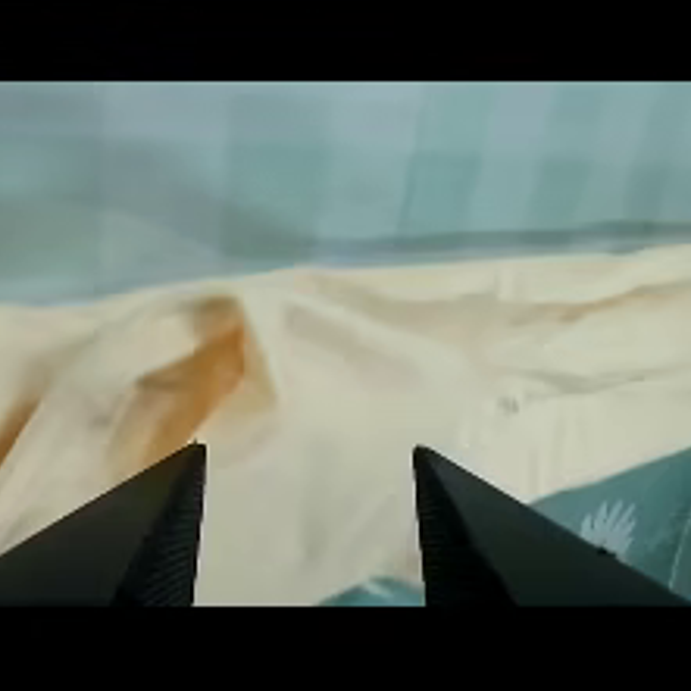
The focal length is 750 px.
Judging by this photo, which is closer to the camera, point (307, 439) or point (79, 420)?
point (79, 420)

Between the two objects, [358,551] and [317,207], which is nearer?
[317,207]

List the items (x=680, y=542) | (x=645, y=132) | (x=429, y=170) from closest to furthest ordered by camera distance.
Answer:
(x=429, y=170) → (x=645, y=132) → (x=680, y=542)

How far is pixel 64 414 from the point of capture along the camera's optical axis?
0.229 m

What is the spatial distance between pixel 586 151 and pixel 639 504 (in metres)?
0.305

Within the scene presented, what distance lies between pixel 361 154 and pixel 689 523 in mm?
509

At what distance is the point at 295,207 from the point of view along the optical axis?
0.837 feet

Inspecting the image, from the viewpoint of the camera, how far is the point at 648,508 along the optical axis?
56.5cm

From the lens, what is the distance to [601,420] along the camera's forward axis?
0.462 m

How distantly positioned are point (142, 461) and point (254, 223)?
89 mm

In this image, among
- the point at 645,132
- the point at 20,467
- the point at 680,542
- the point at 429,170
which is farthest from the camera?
the point at 680,542

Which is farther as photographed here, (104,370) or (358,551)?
(358,551)

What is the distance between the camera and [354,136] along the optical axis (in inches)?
10.22

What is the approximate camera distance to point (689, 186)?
41.9 centimetres

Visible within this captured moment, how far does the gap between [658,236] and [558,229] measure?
3.73 inches

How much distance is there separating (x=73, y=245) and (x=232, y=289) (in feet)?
0.187

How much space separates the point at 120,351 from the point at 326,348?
3.34 inches

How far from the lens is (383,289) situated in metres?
0.297

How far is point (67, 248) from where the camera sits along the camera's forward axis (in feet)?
0.687

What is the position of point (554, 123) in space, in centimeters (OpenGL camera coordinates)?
(9.0, 9.6, -32.7)

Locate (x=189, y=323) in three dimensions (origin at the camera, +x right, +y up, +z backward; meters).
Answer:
(-0.051, 0.007, -0.245)

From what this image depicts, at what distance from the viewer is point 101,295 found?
221 millimetres

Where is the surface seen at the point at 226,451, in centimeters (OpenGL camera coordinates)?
(-4.4, -4.0, -27.7)
